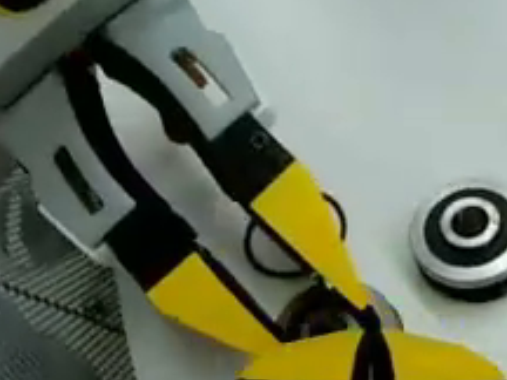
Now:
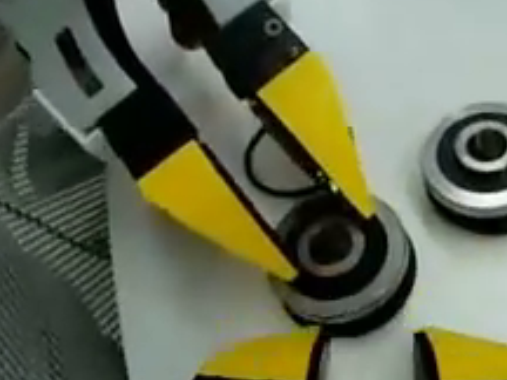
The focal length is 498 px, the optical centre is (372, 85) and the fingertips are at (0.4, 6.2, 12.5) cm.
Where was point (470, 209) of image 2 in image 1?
[457, 282]
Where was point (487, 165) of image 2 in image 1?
[470, 240]
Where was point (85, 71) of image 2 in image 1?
[85, 189]
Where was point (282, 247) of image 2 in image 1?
[284, 338]
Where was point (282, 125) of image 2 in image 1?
[280, 228]
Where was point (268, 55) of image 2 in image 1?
[257, 165]
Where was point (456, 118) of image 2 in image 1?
[440, 197]
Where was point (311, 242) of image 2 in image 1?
[310, 329]
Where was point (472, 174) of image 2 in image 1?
[458, 250]
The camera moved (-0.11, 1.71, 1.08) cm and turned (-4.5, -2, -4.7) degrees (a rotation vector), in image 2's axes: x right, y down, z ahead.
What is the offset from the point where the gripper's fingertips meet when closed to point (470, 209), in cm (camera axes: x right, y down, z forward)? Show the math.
Match in image 1: (457, 282)
Lens distortion: too large to triangulate
Estimated depth ≈ 13.9 cm
Right of the camera ≈ 2.8 cm
Down from the camera ≈ 3.6 cm
Offset = (right, down, depth) − fingertips = (2.8, 3.6, 13.9) − (0.4, 6.2, 12.5) = (2.4, -2.6, 1.4) cm
If I closed now, would that point be between the fingertips? no
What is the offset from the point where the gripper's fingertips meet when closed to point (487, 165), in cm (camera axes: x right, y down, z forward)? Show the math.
Match in image 1: (470, 240)
Lens distortion: too large to triangulate
Estimated depth ≈ 14.2 cm
Right of the camera = (x − centre x) × depth ÷ focal length = (487 − 372) × 14.2 ÷ 498 = 3.3 cm
Down from the camera = (y − centre y) × depth ÷ focal length = (165 − 85) × 14.2 ÷ 498 = 2.3 cm
Offset = (right, down, depth) − fingertips = (3.3, 2.3, 14.2) − (0.4, 6.2, 12.5) = (2.9, -3.9, 1.7) cm
If I closed now, would that point be between the fingertips? no
